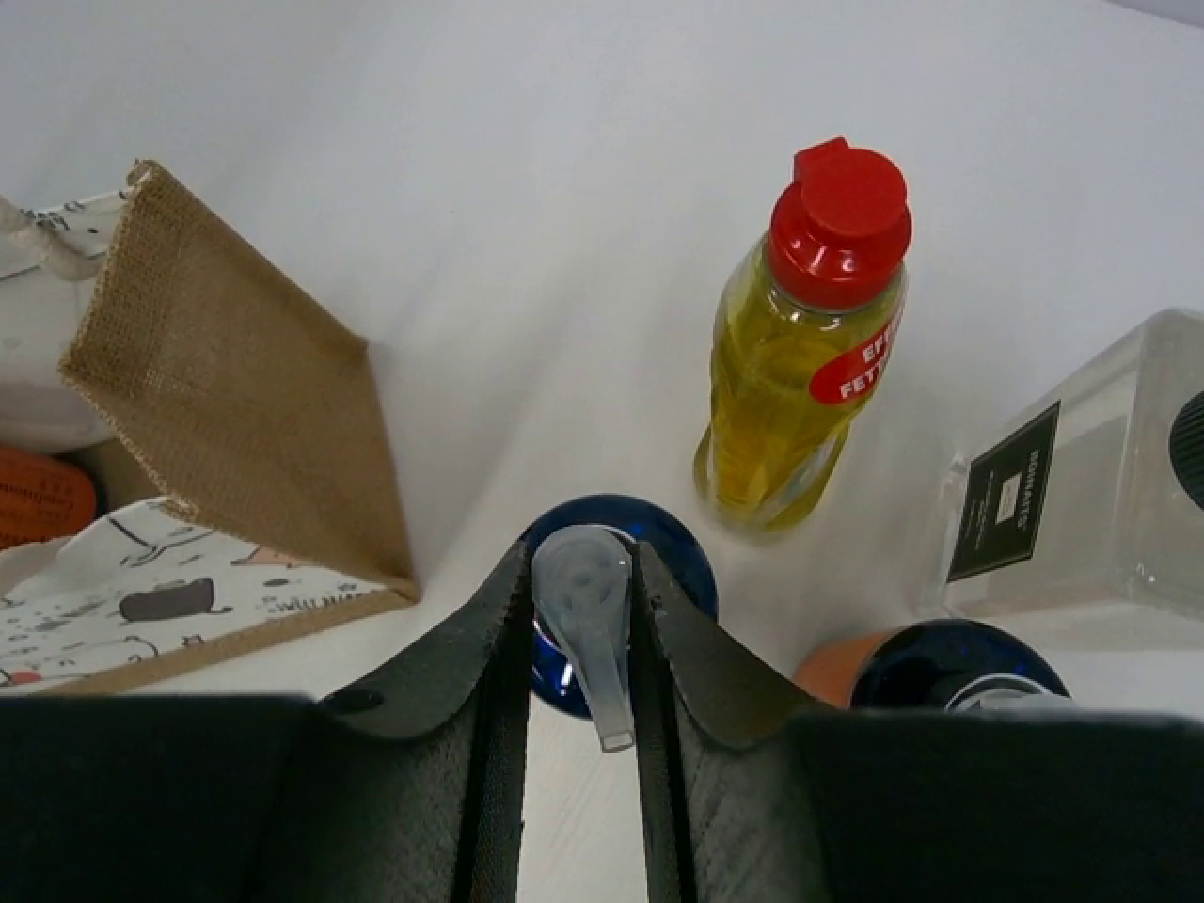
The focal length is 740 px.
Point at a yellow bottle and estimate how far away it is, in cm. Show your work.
Position in the image: (800, 356)
Endpoints: (719, 307), (883, 373)
Apparent size = sqrt((883 - 719)^2 + (373 - 307)^2) = 177 px
True size: about 4.6 cm
Depth = focal length * true size / apparent size = 740 * 4.6 / 177 = 19.2 cm
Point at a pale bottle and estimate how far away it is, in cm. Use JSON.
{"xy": [1082, 480], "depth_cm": 19.1}
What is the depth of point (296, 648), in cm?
34.6
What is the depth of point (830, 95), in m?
0.392
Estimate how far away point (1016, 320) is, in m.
0.346
